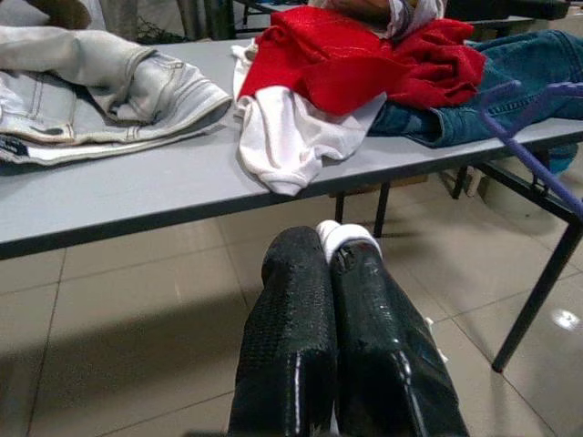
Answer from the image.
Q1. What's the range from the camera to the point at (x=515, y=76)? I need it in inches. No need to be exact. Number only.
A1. 19

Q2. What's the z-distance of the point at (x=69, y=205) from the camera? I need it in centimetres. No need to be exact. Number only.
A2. 33

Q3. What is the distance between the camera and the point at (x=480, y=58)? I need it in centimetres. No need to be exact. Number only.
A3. 44

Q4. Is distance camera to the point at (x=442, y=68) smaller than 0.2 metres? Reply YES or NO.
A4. NO.

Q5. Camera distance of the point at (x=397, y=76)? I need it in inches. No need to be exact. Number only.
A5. 16

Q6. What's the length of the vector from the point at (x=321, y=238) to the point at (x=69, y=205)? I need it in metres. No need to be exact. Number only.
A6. 0.32

